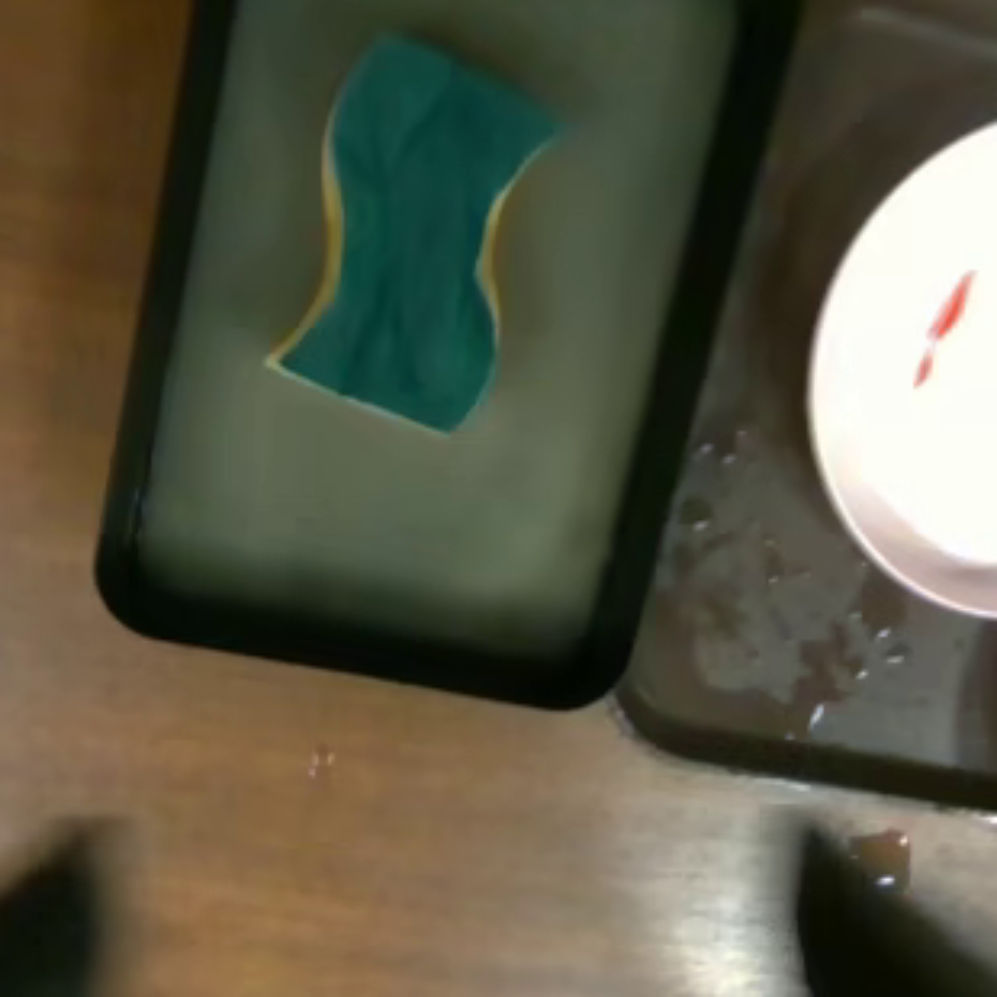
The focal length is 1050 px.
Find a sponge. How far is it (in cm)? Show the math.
Position in the image: (410, 229)
Endpoints: (369, 407), (461, 59)
Apparent size = √((461 − 369)² + (407 − 59)²) = 360 px
Physical size ≈ 11.5 cm
Depth = focal length × physical size ÷ apparent size = 1050 × 11.5 ÷ 360 = 33.5 cm
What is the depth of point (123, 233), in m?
0.363
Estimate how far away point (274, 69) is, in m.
0.354
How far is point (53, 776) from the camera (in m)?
0.395
